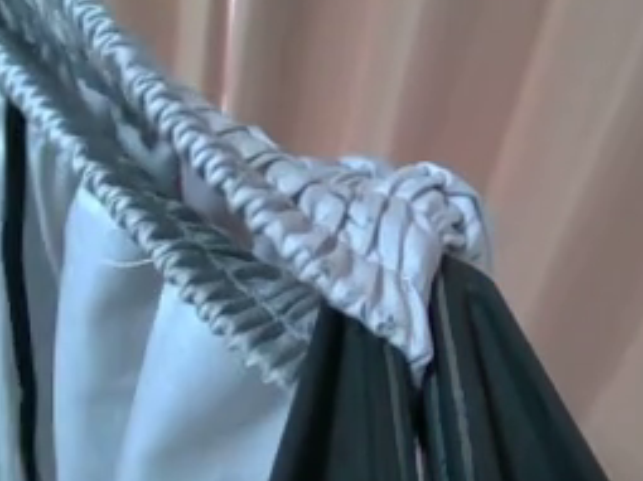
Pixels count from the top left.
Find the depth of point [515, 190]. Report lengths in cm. Roughly 73.8 centimetres.
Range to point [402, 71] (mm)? That's 725 millimetres.
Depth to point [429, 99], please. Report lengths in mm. Estimated at 721 millimetres.
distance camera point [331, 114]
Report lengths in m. Estimated at 0.811 metres.
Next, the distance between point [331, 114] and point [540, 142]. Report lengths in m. Looks like 0.210 metres.
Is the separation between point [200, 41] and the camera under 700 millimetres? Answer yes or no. no
